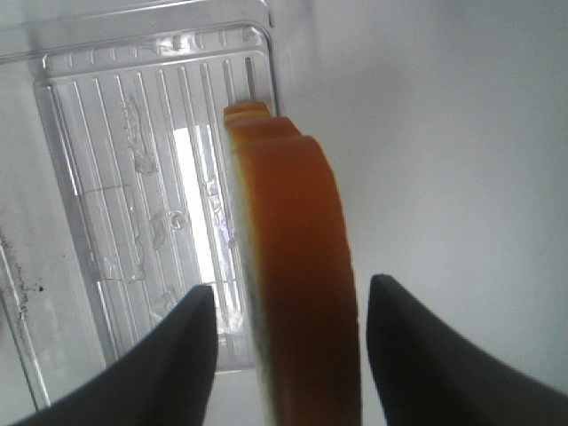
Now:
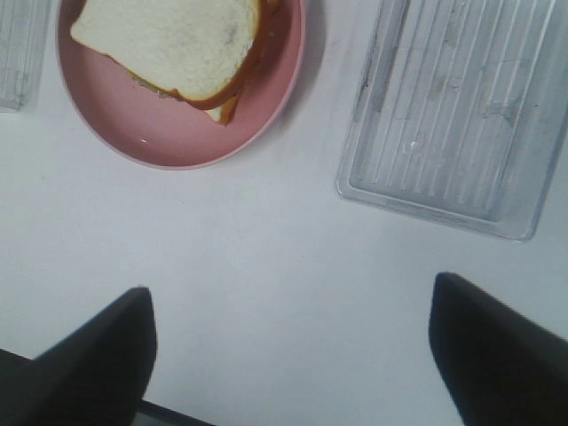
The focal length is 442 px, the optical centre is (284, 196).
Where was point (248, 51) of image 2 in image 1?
out of view
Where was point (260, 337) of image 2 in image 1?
out of view
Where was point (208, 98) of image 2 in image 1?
out of view
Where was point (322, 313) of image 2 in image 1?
out of view
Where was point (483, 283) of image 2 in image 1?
out of view
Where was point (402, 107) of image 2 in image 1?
[133, 266]
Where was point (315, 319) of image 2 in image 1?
out of view
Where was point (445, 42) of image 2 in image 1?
[143, 167]
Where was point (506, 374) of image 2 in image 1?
on the gripper
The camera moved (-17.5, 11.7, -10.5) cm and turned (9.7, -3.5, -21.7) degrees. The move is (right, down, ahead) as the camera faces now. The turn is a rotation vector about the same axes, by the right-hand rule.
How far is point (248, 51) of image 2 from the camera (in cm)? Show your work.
Same point in image 1: out of view, so can't triangulate
Estimated depth ≈ 31.2 cm
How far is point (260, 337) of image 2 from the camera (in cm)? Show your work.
Same point in image 1: out of view, so can't triangulate
Estimated depth ≈ 37.7 cm
